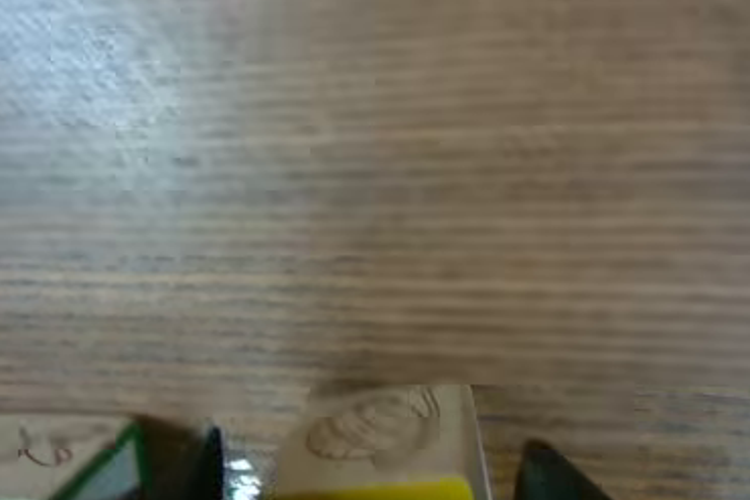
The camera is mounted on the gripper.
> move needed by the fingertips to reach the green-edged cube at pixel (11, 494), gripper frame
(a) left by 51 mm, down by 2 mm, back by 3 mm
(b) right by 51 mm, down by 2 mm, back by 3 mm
a
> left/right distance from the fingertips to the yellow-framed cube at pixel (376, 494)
Right by 1 mm.
